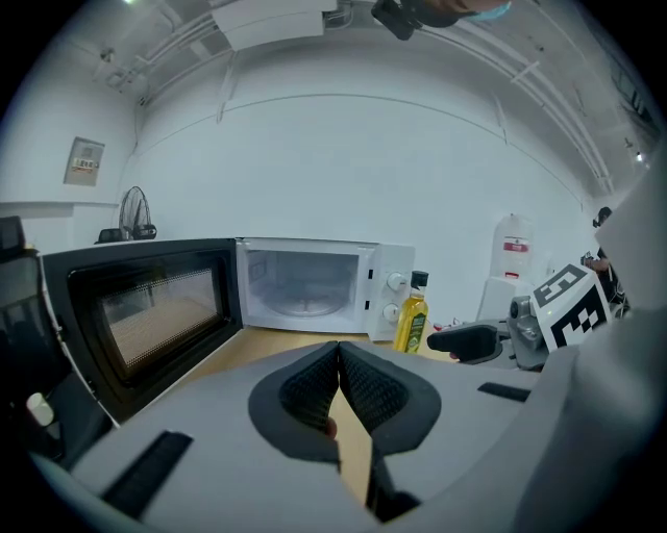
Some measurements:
20 cm — is the yellow oil bottle closer than that to the camera? Answer yes or no. Not visible? Then just say n/a. Answer: no
From where this photo was taken, how far away is the white microwave at (312, 286)? Not visible? Then just say n/a. Answer: 61.9 cm
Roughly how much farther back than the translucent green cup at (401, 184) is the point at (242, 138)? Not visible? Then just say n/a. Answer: n/a
